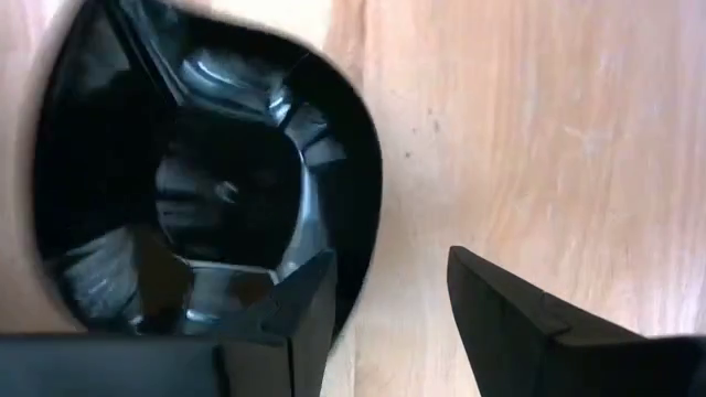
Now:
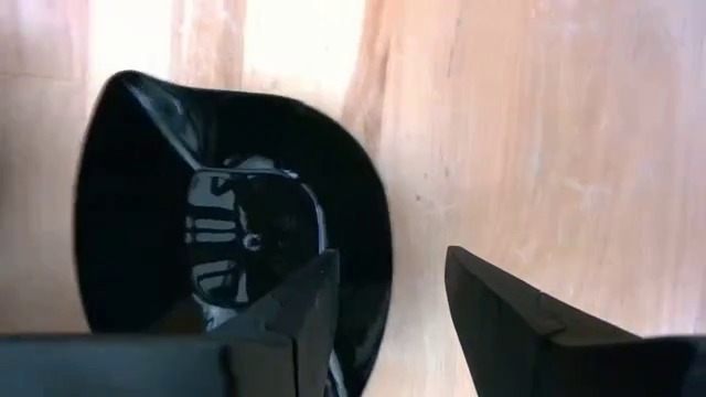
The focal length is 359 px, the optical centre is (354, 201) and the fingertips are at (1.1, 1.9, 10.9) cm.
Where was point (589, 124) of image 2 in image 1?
[586, 66]
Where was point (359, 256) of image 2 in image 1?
[346, 219]
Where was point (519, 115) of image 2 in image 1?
[510, 59]
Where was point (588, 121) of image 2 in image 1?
[585, 63]
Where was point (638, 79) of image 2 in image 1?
[638, 13]
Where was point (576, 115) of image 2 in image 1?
[571, 56]
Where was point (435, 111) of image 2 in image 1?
[420, 62]
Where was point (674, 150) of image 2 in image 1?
[679, 88]
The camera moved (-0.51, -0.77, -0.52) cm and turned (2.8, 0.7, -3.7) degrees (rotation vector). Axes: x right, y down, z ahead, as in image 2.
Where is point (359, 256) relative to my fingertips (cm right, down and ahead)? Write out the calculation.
Same point in image 1: (346, 219)
Lens distortion: small
Corrected for the turn = (346, 219) rotated by (-2.8, -0.7, 3.7) degrees = (340, 236)
Parallax in y = 236 - 256 = -20 px
Pixels from centre = 236 - 201 = 35 px
Depth = (focal length · move down - pixels from centre · move ahead) / parallax = (359 · (-0.77) - 35 · (-0.52)) / (-20) = (-276.43 - (-18.2)) / (-20) = -258.23 / (-20) = 12.9 cm
Right of the camera = (x - centre x) · depth / focal length = (359 - 354) · 12.9 / 359 = 0.2 cm
Down from the camera = (y - centre y) · depth / focal length = (256 - 201) · 12.9 / 359 = 2.0 cm
Offset = (right, down, depth) - fingertips = (0.2, 2.0, 12.9) - (1.1, 1.9, 10.9) = (-0.9, 0.1, 2.0) cm
Between the fingers? no
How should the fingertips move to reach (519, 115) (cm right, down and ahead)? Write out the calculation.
Same point in image 1: (510, 59)
Lens distortion: small
Corrected for the turn = (510, 59) rotated by (-2.8, -0.7, 3.7) degrees = (510, 90)
Parallax in y = 90 - 115 = -25 px
Pixels from centre = 90 - 201 = -111 px
Depth = (focal length · move down - pixels from centre · move ahead) / parallax = (359 · (-0.77) - (-111) · (-0.52)) / (-25) = (-276.43 - 57.72) / (-25) = -334.15 / (-25) = 13.4 cm
Right of the camera = (x - centre x) · depth / focal length = (519 - 354) · 13.4 / 359 = 6.2 cm
Down from the camera = (y - centre y) · depth / focal length = (115 - 201) · 13.4 / 359 = -3.2 cm
Offset = (right, down, depth) - fingertips = (6.2, -3.2, 13.4) - (1.1, 1.9, 10.9) = (5.1, -5.1, 2.5) cm
Between the fingers? no
